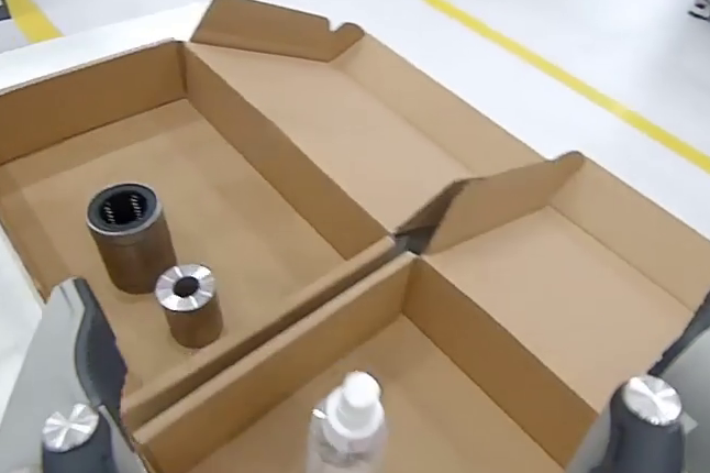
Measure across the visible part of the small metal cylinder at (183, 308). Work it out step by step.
Actual size ≈ 3.5 cm
Opposite edges: (166, 316), (216, 295)
Size in pixels = √((216 − 166)² + (316 − 295)²) = 54 px
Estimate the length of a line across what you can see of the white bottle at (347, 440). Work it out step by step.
Actual size ≈ 3.8 cm
Opposite edges: (307, 435), (384, 446)
Size in pixels = √((384 − 307)² + (446 − 435)²) = 78 px
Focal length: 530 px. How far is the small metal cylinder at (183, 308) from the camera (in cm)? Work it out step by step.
Depth = focal length × actual size ÷ size in pixels = 530 × 3.5 ÷ 54 = 34.4 cm
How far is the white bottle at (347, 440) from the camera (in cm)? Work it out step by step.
Depth = focal length × actual size ÷ size in pixels = 530 × 3.8 ÷ 78 = 25.8 cm
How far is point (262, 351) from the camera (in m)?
0.31
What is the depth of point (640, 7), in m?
2.27
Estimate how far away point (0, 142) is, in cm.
44.8
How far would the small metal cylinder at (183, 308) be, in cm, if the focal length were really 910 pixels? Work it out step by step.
Depth = focal length × actual size ÷ size in pixels = 910 × 3.5 ÷ 54 = 59.0 cm
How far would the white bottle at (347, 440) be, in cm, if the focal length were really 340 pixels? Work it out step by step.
Depth = focal length × actual size ÷ size in pixels = 340 × 3.8 ÷ 78 = 16.6 cm
